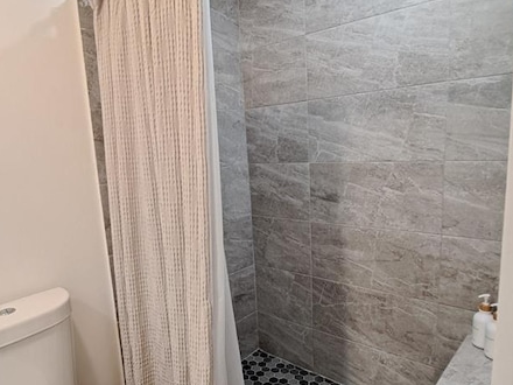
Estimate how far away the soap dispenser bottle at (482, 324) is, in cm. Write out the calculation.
Endpoints: (487, 293), (475, 347)
True size ~ 20.1 cm
Size in the image = sqrt((487 - 475)**2 + (347 - 293)**2) = 55 px
Focal length ~ 380 px
Distance = focal length * true size / size in the image = 380 * 20.1 / 55 = 138.9 cm
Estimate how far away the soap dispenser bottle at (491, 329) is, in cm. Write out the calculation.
Endpoints: (493, 304), (487, 358)
True size ~ 19.5 cm
Size in the image = sqrt((493 - 487)**2 + (358 - 304)**2) = 54 px
Distance = focal length * true size / size in the image = 380 * 19.5 / 54 = 137.2 cm
